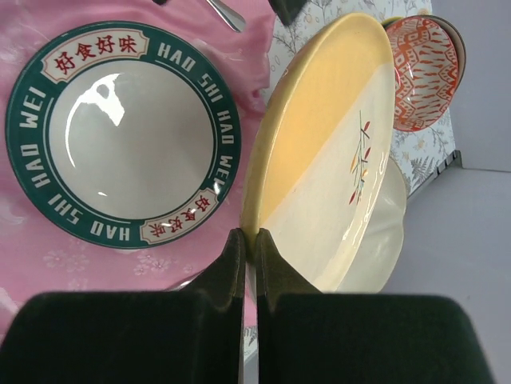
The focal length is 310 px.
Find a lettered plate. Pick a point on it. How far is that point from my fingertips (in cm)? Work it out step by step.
Where the fingertips would meet: at (252, 236), depth ≈ 14.9 cm
Lettered plate: at (123, 135), depth ≈ 28.6 cm
Ahead = object depth - fingertip depth = 28.6 - 14.9 = 13.7 cm
Right of the fingertips ≈ -12.0 cm
Down from the fingertips ≈ -7.4 cm
Straight-line distance = √(ahead² + right² + down²) = √(13.7² + (-12.0)² + (-7.4)²) = 19.7 cm
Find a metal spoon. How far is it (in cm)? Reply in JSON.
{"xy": [233, 19], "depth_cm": 32.5}
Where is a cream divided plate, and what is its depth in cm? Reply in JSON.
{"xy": [320, 155], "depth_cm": 19.1}
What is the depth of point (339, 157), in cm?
21.3
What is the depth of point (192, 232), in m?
0.341
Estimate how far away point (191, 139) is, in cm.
32.0
